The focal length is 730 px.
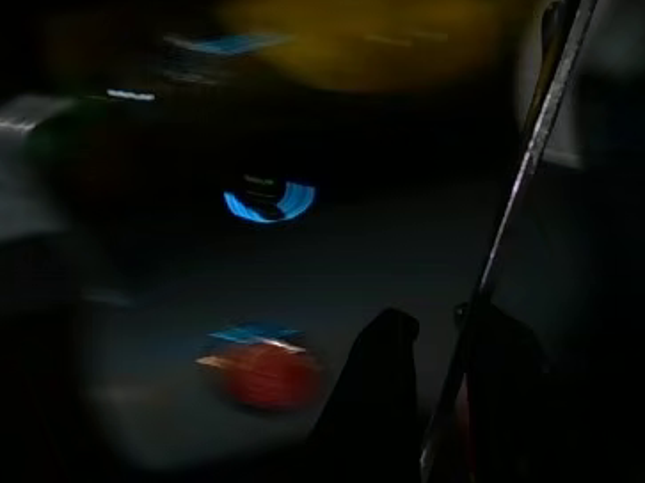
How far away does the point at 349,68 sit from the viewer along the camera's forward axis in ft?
1.369

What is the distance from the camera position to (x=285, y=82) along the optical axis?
422mm

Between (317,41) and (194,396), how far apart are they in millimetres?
206

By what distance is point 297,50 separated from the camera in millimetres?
418

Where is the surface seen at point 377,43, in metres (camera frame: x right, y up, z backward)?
(0.032, 0.113, -0.412)

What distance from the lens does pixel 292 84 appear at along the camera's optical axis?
1.385 feet

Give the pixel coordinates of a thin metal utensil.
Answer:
(549, 105)

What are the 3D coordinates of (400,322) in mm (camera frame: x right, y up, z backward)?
(11, -11, -101)

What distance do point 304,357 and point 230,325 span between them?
3.9 centimetres

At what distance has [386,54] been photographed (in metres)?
0.413

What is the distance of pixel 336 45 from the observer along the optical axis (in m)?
0.415

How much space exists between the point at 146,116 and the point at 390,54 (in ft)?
0.470

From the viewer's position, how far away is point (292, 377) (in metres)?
0.356

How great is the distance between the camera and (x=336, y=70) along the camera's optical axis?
41.8cm

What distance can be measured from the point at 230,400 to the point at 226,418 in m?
0.011
